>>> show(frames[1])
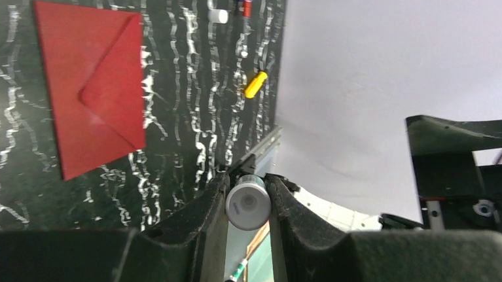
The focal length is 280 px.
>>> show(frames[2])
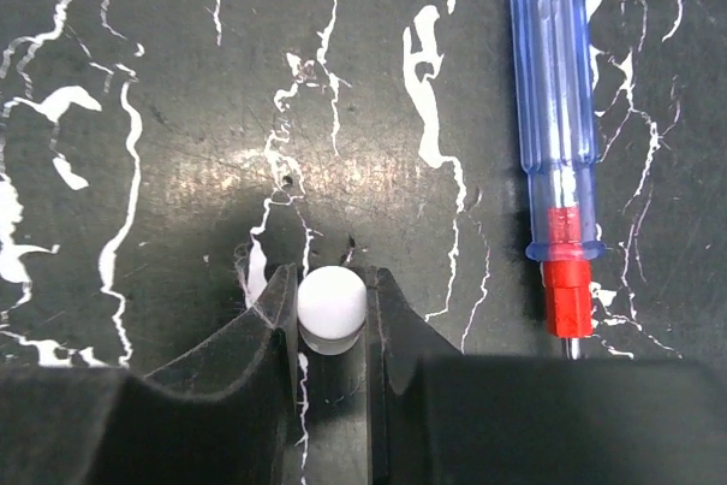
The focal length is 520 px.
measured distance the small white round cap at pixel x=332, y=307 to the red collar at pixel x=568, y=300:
3.1 inches
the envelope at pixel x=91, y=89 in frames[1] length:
6.4 inches
